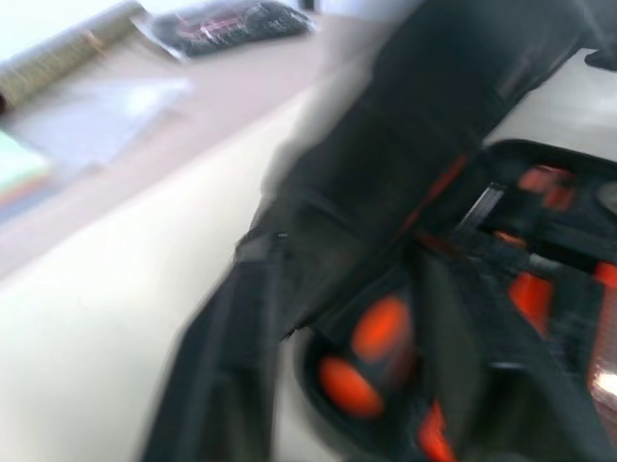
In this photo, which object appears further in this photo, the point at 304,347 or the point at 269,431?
the point at 304,347

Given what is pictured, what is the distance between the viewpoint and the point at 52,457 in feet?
0.510

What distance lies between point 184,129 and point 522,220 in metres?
0.276

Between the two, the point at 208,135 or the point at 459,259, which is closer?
the point at 459,259

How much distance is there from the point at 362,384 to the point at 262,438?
91mm

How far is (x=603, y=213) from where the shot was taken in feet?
0.715

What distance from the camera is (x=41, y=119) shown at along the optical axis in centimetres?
39.3

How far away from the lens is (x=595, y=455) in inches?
2.40

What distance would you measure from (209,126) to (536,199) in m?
0.264

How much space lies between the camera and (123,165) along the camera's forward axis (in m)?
0.320

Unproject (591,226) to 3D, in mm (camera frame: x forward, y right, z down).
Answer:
(212, 146, -2)

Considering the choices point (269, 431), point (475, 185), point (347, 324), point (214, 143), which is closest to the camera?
point (269, 431)

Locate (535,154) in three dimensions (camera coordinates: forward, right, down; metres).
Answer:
(0.261, 0.143, -0.048)

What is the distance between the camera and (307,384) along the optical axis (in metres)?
0.161

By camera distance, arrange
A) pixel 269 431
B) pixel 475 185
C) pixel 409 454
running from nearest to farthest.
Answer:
pixel 269 431
pixel 409 454
pixel 475 185

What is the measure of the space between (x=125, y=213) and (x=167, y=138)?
0.101m

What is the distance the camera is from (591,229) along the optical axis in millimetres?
210

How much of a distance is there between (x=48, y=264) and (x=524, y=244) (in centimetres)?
26.2

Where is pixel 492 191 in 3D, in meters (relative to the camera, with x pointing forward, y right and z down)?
(0.241, 0.107, -0.023)

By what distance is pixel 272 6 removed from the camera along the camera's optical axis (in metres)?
0.540

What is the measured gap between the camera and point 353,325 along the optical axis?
0.178 metres

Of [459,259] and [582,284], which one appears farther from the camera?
[582,284]

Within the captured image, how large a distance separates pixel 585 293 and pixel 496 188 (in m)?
0.077
